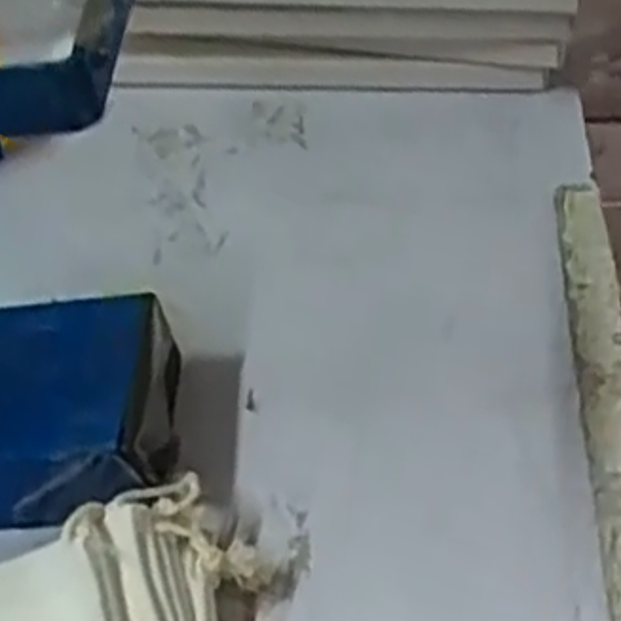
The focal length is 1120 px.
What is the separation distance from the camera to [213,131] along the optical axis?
60.7 centimetres

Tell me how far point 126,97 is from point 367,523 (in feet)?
1.04

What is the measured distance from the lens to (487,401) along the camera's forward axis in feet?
1.45

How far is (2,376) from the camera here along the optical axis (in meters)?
0.43

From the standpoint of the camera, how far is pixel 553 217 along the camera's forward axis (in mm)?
513

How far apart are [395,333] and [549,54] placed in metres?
0.19

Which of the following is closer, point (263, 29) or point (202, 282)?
point (202, 282)

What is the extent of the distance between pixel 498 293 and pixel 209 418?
0.440 ft

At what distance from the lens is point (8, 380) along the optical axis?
1.406 ft

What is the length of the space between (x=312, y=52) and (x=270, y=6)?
0.03 metres

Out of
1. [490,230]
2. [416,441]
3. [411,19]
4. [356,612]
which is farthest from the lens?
[411,19]

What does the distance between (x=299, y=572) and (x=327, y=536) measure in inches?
0.68

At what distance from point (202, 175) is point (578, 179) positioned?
192 millimetres

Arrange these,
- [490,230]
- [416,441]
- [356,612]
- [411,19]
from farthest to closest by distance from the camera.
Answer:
[411,19]
[490,230]
[416,441]
[356,612]

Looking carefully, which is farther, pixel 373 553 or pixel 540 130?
pixel 540 130

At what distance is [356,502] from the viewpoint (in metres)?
0.41

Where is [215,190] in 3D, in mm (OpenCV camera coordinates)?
(-48, -60, 568)

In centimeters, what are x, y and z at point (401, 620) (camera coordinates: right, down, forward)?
(3.1, 10.6, 38.2)

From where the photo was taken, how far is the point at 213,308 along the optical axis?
0.50m

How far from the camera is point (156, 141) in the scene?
0.61 meters

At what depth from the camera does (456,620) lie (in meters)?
0.38

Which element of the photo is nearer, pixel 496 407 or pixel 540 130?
pixel 496 407

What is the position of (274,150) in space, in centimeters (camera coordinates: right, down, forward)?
(-1.9, -8.3, 58.6)
